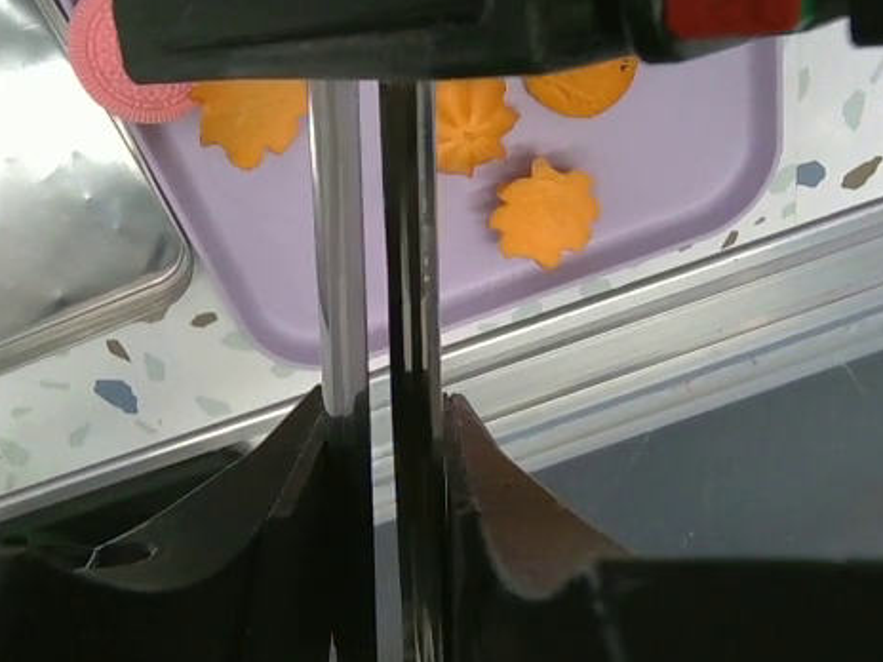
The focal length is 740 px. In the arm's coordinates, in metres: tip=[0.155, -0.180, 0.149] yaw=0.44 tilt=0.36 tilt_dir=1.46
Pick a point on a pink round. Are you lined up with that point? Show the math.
Pink round: pixel (147, 103)
Going straight down, the gripper lands at: (331, 152)
Offset right in the image ≈ -0.056 m
Offset up in the image ≈ 0.026 m
Image right, in the arm's axes = (cos(yaw), sin(yaw)) = (cos(0.44), sin(0.44)) = (0.905, 0.426)
Image up, in the arm's axes = (-sin(yaw), cos(yaw)) = (-0.426, 0.905)
Move = offset right × image right + offset up × image up = -0.056 × (0.905, 0.426) + 0.026 × (-0.426, 0.905) = (-0.062, 0.000) m
Target = tip + move = (0.155, -0.180) + (-0.062, 0.000) = (0.093, -0.180) m
Distance to move = √((-0.062)² + 0.000²) = 0.062 m
Lined up (within 0.02 m)? 0.062 ≥ 0.02, so no
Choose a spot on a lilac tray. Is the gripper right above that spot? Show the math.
Lilac tray: pixel (680, 158)
Going straight down, the gripper lands at: (331, 152)
Offset right in the image ≈ 0.136 m
Offset up in the image ≈ -0.010 m
Image right, in the arm's axes = (cos(yaw), sin(yaw)) = (cos(0.44), sin(0.44)) = (0.905, 0.426)
Image up, in the arm's axes = (-sin(yaw), cos(yaw)) = (-0.426, 0.905)
Move = offset right × image right + offset up × image up = 0.136 × (0.905, 0.426) + (-0.010) × (-0.426, 0.905) = (0.127, 0.049) m
Target = tip + move = (0.155, -0.180) + (0.127, 0.049) = (0.282, -0.131) m
Distance to move = √(0.127² + 0.049²) = 0.136 m
Lined up (within 0.02 m)? 0.136 ≥ 0.02, so no
